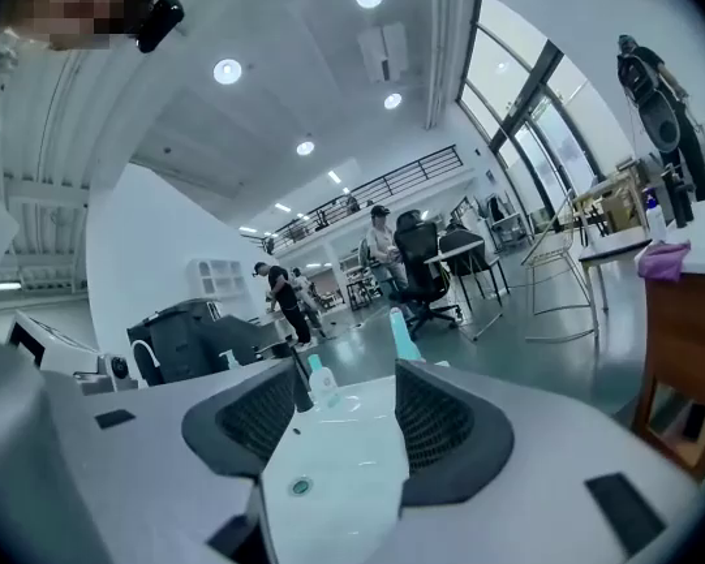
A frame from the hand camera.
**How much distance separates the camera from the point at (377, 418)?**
0.3 meters

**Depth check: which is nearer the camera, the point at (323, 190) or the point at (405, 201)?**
The point at (405, 201)

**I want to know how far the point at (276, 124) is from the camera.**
4.3 meters

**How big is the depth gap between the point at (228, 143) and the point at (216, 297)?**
1.5 meters

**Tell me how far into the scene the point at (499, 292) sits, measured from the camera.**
1.9 meters

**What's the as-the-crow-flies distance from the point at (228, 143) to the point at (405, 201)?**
5.4 meters

